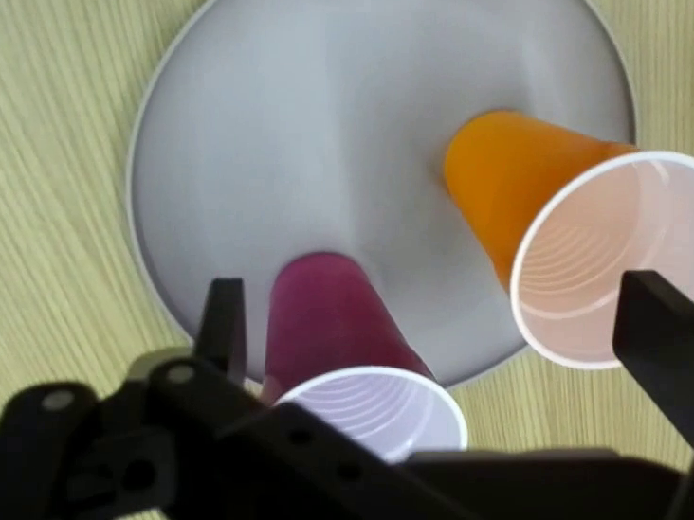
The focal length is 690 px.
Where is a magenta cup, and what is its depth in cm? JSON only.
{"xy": [347, 370], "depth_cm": 26.5}
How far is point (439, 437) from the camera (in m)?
0.287
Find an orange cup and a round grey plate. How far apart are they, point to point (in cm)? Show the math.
Orange cup: at (583, 206), depth: about 31.7 cm
Round grey plate: at (402, 25), depth: about 33.0 cm
Gap across the image: about 11.9 cm
Depth gap = 33.0 - 31.7 = 1.3 cm
Distance = sqrt(gap across the image^2 + depth gap^2) = sqrt(11.9^2 + 1.3^2) = 12.0 cm
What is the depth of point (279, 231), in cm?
37.2
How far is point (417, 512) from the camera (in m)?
0.077
